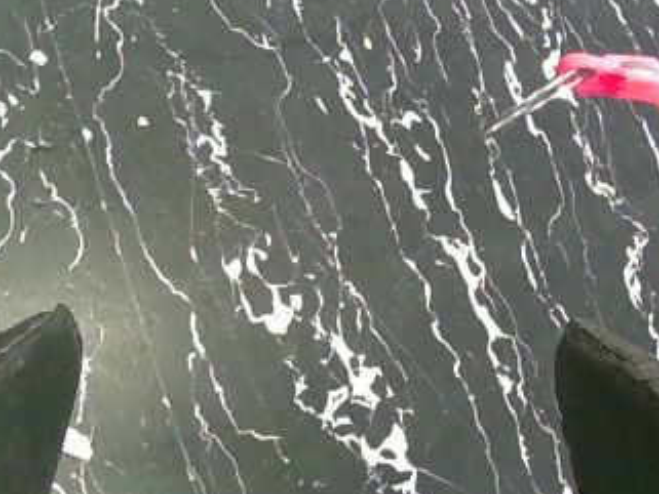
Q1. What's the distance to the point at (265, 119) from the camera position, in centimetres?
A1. That's 38.5 cm.

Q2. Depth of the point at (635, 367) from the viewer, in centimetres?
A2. Looks like 11.5 cm.

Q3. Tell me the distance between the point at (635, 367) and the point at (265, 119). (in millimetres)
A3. That's roughly 291 mm.

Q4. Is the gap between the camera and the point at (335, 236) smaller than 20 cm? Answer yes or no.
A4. No

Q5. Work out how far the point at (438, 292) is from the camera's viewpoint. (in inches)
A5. 16.6 in, roughly.

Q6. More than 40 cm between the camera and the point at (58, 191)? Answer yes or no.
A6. No

